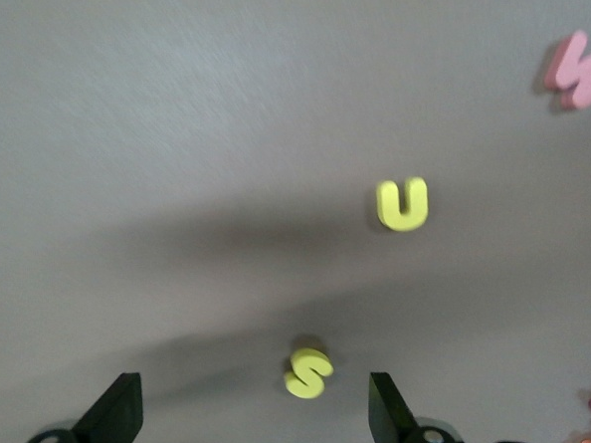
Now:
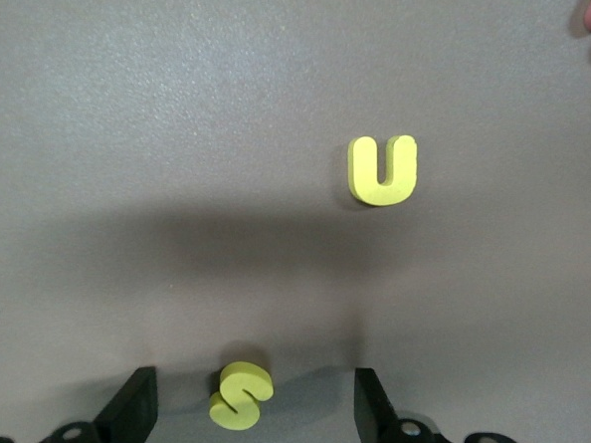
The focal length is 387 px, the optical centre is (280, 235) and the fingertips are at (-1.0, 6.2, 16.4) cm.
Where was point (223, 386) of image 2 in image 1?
[296, 366]
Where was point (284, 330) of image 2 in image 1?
[334, 322]
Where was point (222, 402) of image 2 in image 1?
[295, 378]
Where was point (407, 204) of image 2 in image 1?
[422, 228]
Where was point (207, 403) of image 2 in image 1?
[283, 378]
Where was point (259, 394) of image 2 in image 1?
[322, 371]
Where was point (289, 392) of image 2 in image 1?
[343, 369]
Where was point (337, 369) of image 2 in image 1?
[378, 352]
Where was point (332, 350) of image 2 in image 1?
[373, 337]
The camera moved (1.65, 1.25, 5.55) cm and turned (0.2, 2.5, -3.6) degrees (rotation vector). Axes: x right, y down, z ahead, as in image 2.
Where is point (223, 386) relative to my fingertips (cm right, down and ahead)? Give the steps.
Same point in image 1: (296, 366)
Lens distortion: small
Without the rotation = (296, 366) rotated by (-0.2, -2.5, 3.6) degrees = (271, 368)
Shift in x = 271 - 223 = 48 px
Pixels from centre = 271 - 280 = -9 px
Depth = (focal length * move right - pixels from centre * move ahead) / shift = (387 * 1.65 - (-9) * 5.55) / 48 = (638.55 - (-49.95)) / 48 = 688.5 / 48 = 14.3 cm
Right of the camera = (x - centre x) * depth / focal length = (223 - 280) * 14.3 / 387 = -2.1 cm
Down from the camera = (y - centre y) * depth / focal length = (386 - 235) * 14.3 / 387 = 5.6 cm
From the fingertips = (right, down, depth) - fingertips = (-2.1, 5.6, 14.3) - (-1.0, 6.2, 16.4) = (-1.1, -0.6, -2.1) cm
Between the fingers? yes
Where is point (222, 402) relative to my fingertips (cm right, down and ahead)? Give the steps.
Same point in image 1: (295, 378)
Lens distortion: small
Without the rotation = (295, 378) rotated by (-0.2, -2.5, 3.6) degrees = (269, 380)
Shift in x = 269 - 222 = 47 px
Pixels from centre = 269 - 280 = -11 px
Depth = (focal length * move right - pixels from centre * move ahead) / shift = (387 * 1.65 - (-11) * 5.55) / 47 = (638.55 - (-61.05)) / 47 = 699.6 / 47 = 14.9 cm
Right of the camera = (x - centre x) * depth / focal length = (222 - 280) * 14.9 / 387 = -2.2 cm
Down from the camera = (y - centre y) * depth / focal length = (402 - 235) * 14.9 / 387 = 6.4 cm
From the fingertips = (right, down, depth) - fingertips = (-2.2, 6.4, 14.9) - (-1.0, 6.2, 16.4) = (-1.2, 0.2, -1.5) cm
Between the fingers? yes
